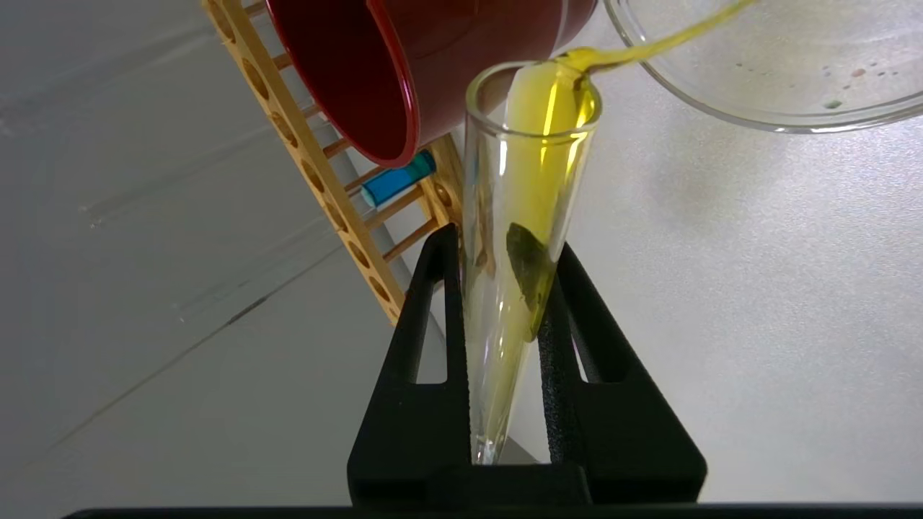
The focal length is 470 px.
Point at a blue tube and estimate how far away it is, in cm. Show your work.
Pixel: (392, 181)
Edges: (364, 199), (432, 156)
Span in the image = √((432 − 364)² + (199 − 156)²) = 80 px
Real span ≈ 5.3 cm
Distance = focal length × real span / span in the image = 470 × 5.3 / 80 = 31.1 cm
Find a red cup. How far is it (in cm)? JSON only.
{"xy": [370, 65], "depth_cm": 18.4}
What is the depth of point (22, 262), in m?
0.377
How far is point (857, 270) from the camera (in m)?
0.152
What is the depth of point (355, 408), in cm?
59.9
